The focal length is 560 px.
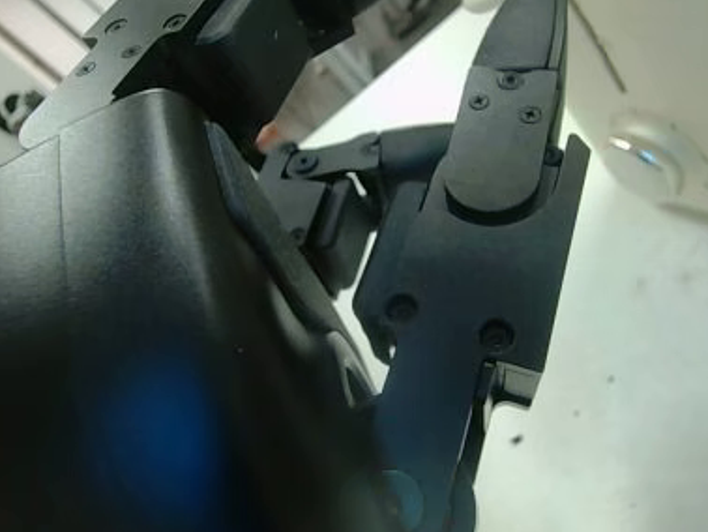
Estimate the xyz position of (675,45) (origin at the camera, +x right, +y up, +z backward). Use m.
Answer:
(0.085, 0.058, -0.141)

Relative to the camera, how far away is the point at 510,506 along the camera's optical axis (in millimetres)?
191

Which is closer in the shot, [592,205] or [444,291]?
[444,291]

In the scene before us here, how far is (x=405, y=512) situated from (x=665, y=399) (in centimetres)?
15.6

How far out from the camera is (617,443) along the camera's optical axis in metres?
0.18

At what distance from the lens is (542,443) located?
0.20 meters

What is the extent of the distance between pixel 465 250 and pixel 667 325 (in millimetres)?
161

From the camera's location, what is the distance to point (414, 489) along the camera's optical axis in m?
0.05

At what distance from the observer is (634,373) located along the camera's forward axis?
0.19 metres

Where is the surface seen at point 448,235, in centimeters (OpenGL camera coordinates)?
(1.1, 0.4, -6.2)

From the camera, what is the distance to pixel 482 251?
2.39 inches

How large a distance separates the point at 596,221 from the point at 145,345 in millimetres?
238

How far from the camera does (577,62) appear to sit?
0.18 meters

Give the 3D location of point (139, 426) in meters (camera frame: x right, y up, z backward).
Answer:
(-0.016, -0.012, -0.043)

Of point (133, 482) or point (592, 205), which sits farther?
point (592, 205)

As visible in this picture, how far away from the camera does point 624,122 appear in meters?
0.18

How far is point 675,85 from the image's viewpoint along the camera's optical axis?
152 mm

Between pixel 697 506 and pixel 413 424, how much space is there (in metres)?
0.14

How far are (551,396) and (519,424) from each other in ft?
0.05
